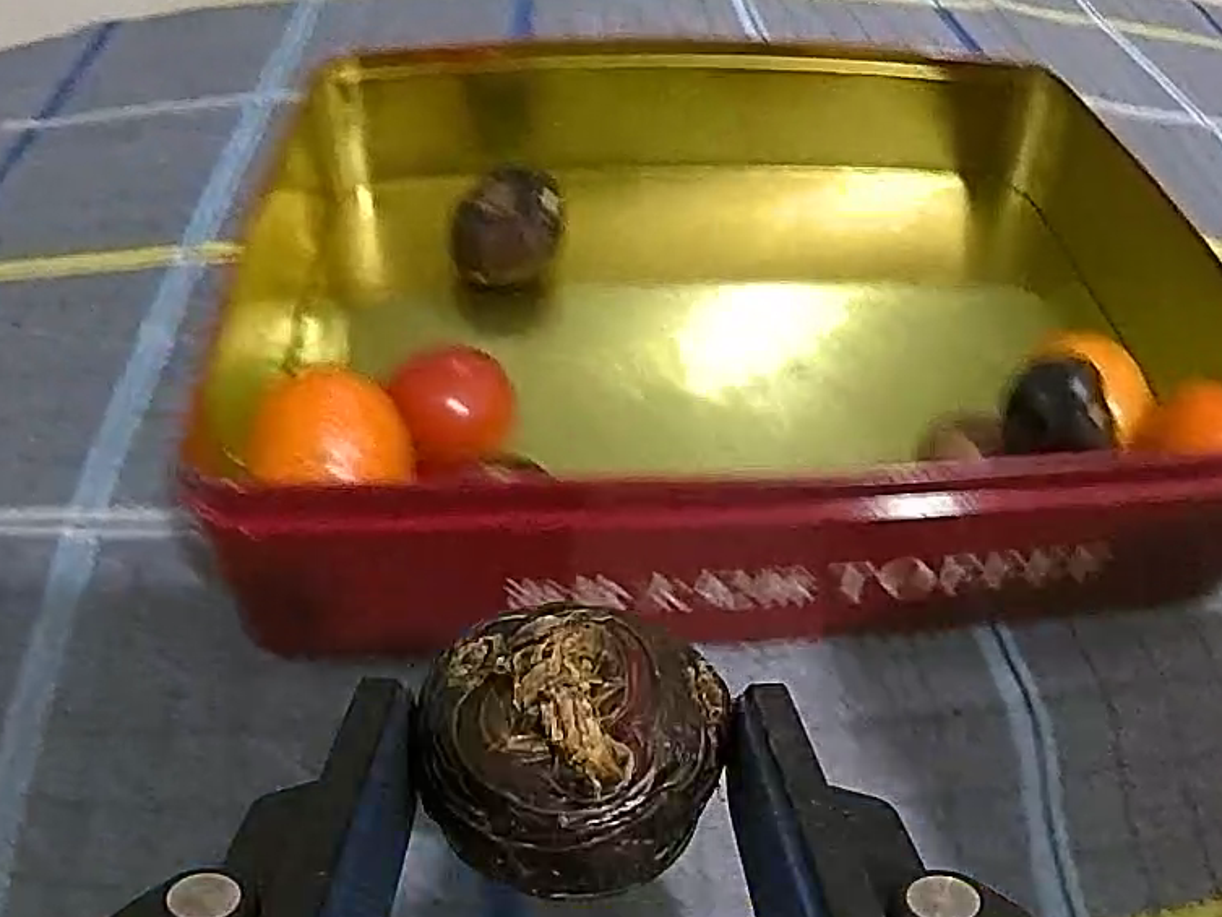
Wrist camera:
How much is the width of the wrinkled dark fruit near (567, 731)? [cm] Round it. Probably around 3 cm.
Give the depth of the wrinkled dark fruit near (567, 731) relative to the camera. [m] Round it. The camera is 0.10 m from the wrinkled dark fruit near (567, 731).
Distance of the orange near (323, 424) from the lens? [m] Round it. Depth: 0.19 m.
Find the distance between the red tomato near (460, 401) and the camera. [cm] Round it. Roughly 21 cm.
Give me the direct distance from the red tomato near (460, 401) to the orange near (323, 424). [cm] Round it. I get 3 cm.
